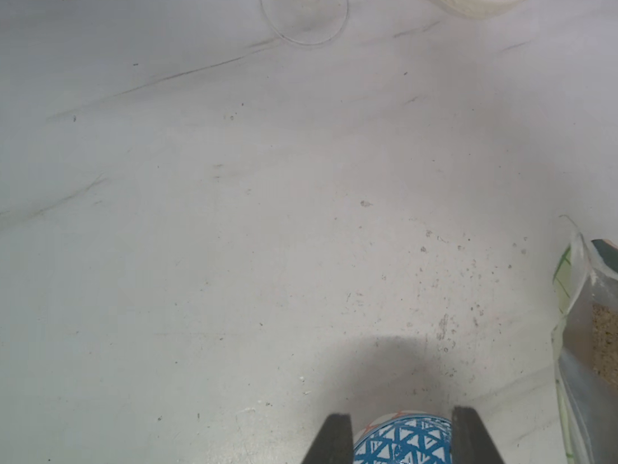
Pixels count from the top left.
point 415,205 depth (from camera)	29.7 cm
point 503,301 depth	30.0 cm
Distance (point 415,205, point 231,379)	18.3 cm
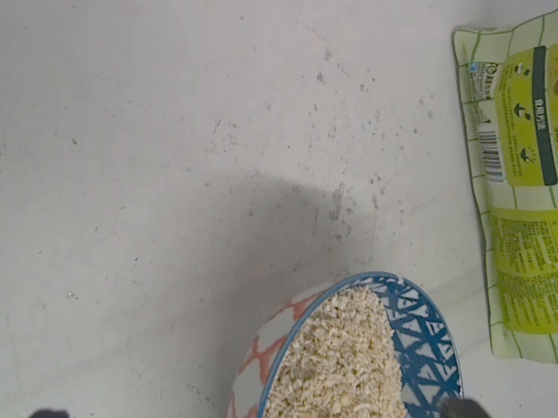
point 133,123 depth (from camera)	22.1 cm
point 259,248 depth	26.8 cm
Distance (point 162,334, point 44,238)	6.4 cm
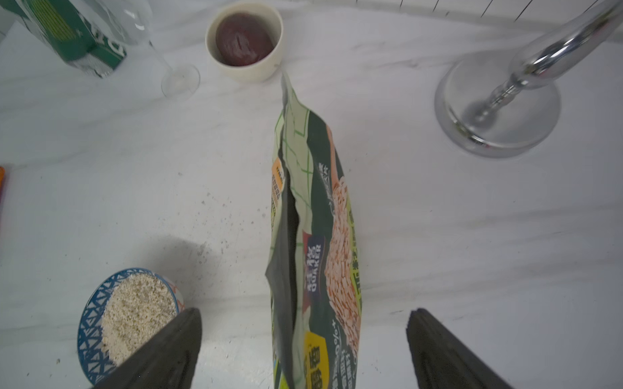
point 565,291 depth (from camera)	27.1 cm
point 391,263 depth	29.1 cm
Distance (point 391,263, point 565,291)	19.7 cm
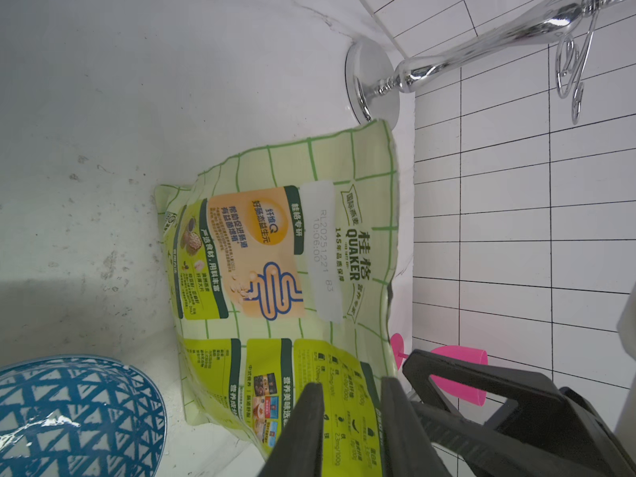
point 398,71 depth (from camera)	42.6 cm
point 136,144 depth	23.1 cm
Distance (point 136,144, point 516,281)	62.5 cm
